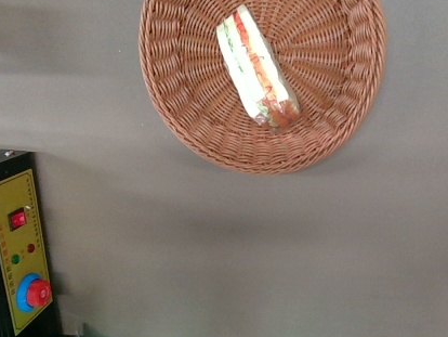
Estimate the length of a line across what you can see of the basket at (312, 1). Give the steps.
Physical span ≈ 29.3 cm
Edges: (141, 61), (383, 61)
Span in pixels = 383 − 141 = 242 px
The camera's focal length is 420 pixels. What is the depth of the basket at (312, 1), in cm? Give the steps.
Distance from the camera = focal length × physical span / span in pixels = 420 × 29.3 / 242 = 50.9 cm
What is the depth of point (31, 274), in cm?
63.7
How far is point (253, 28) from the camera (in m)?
0.483
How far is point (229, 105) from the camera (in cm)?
56.4
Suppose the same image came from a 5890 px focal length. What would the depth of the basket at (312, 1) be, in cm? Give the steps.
Distance from the camera = focal length × physical span / span in pixels = 5890 × 29.3 / 242 = 713.1 cm
